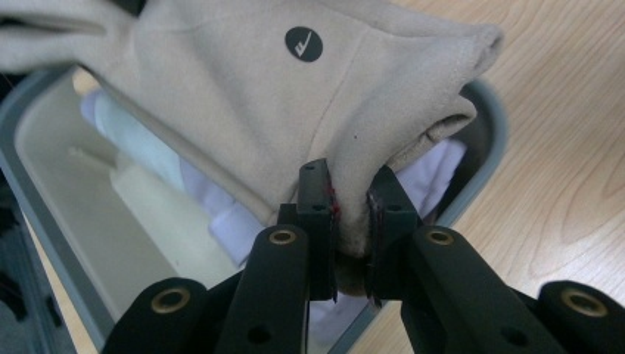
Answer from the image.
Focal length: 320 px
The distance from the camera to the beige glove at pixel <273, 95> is 13.1 centimeters.
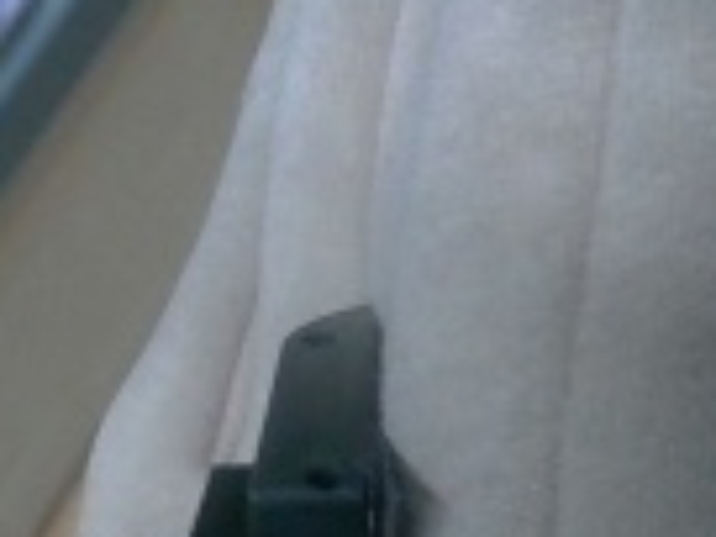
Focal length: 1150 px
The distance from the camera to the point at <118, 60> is 25.1 centimeters.
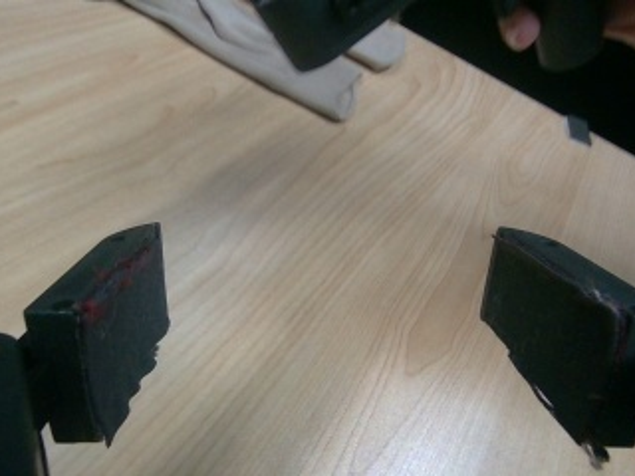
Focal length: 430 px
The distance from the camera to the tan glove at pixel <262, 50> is 36.3 centimeters.
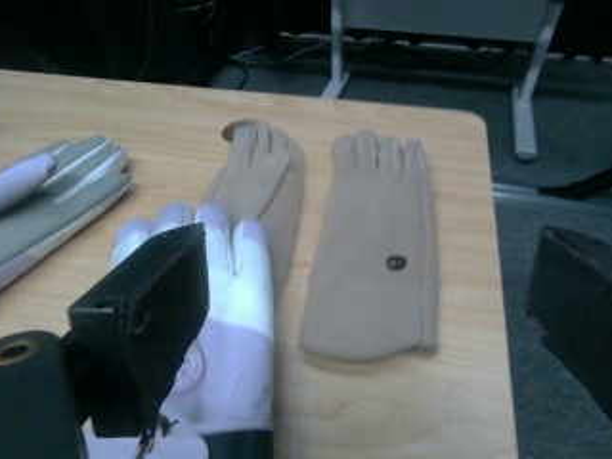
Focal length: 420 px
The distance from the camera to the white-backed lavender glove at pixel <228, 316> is 24.0 centimeters.
